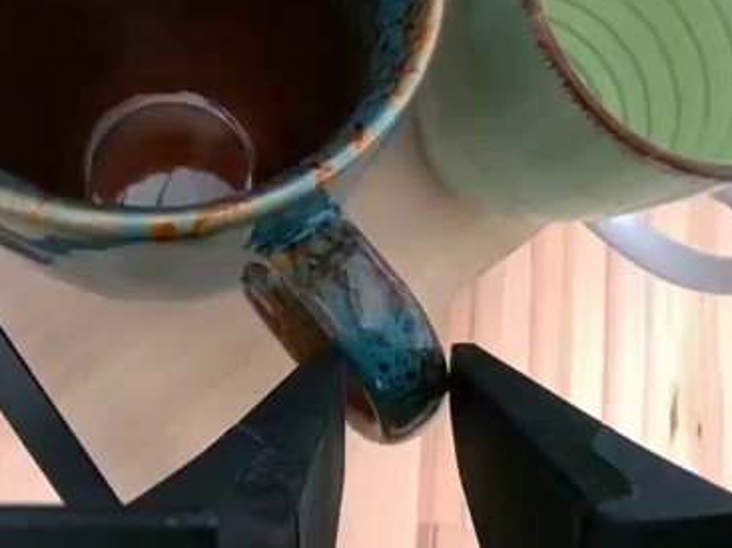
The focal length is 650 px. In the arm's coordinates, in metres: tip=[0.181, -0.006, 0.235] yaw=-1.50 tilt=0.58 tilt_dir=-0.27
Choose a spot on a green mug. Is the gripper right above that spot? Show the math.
Green mug: pixel (667, 34)
Where the gripper would land: (403, 364)
Gap right in the picture ≈ 0.094 m
Gap up in the picture ≈ 0.095 m
Picture right, in the arm's axes = (cos(yaw), sin(yaw)) = (cos(-1.50), sin(-1.50)) = (0.071, -0.997)
Picture up, in the arm's axes = (-sin(yaw), cos(yaw)) = (0.997, 0.071)
Move = gap right · picture right + gap up · picture up = 0.094 · (0.071, -0.997) + 0.095 · (0.997, 0.071) = (0.101, -0.087) m
New position = tip + move = (0.181, -0.006) + (0.101, -0.087) = (0.282, -0.093) m
Length of the move = √(0.101² + (-0.087)²) = 0.133 m
Lined up (within 0.02 m)? 0.133 ≥ 0.02, so no
